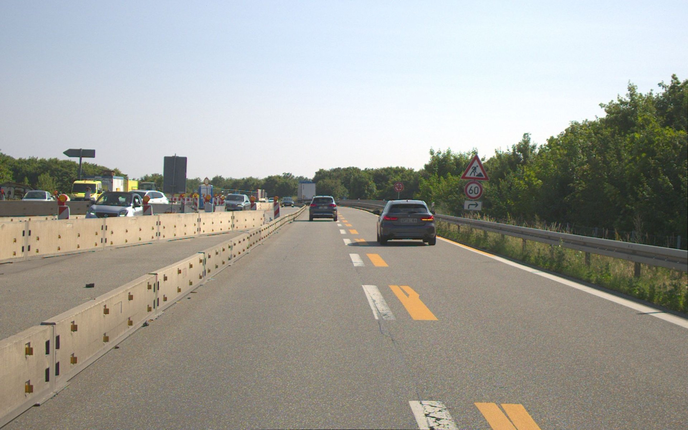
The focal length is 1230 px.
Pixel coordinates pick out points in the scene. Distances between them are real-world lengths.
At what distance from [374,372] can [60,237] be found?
19.7m

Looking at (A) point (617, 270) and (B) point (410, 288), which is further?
(A) point (617, 270)

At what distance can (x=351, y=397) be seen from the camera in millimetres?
9170

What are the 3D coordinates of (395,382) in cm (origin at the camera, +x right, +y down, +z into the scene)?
(43, 138, 989)

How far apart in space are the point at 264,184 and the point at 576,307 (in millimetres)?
40174

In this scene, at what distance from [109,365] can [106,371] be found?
12.7 inches

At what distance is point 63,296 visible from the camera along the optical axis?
17666mm

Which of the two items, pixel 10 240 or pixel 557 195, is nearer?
pixel 10 240

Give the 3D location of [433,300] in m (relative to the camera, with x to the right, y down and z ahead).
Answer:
(1.33, 1.29, 17.67)

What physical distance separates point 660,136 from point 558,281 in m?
14.3

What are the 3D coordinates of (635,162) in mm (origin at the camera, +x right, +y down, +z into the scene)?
(8857, -1445, 36956)

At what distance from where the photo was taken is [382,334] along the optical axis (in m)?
13.3

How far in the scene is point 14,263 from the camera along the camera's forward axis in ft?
82.6

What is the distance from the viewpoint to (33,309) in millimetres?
15591

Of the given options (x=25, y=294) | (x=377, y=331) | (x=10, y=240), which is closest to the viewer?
(x=377, y=331)

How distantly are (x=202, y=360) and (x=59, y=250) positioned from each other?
60.9 ft

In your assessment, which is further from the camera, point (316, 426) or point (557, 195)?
point (557, 195)

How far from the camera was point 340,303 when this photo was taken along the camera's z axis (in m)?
16.9

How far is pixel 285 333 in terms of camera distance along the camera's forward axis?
43.3ft

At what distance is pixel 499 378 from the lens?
1034 cm

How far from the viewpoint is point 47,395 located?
28.6 ft

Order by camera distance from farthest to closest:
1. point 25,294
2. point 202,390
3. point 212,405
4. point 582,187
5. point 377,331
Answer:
point 582,187
point 25,294
point 377,331
point 202,390
point 212,405

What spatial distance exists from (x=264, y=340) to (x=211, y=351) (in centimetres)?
99
